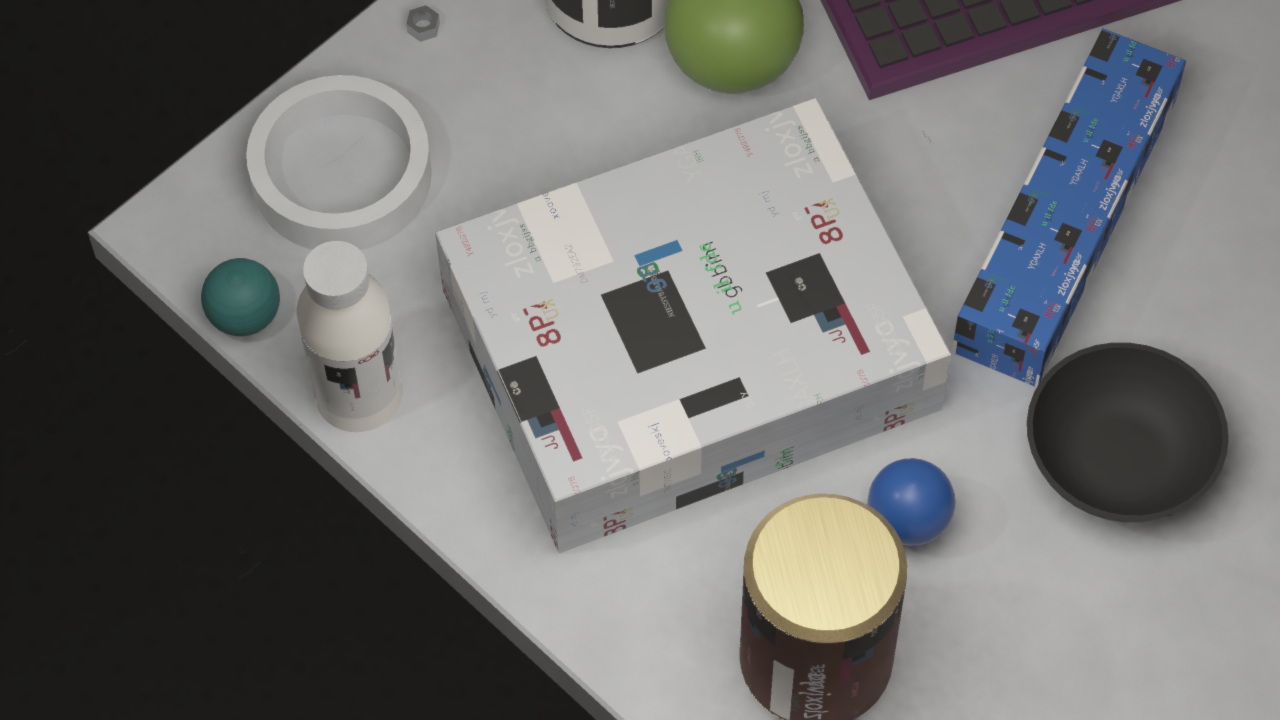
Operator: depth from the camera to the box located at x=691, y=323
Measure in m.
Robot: Roughly 1.52 metres
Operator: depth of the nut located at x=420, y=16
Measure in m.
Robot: Roughly 1.68 metres
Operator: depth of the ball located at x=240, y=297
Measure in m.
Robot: Roughly 1.56 metres
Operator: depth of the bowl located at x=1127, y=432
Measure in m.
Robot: Roughly 1.55 metres
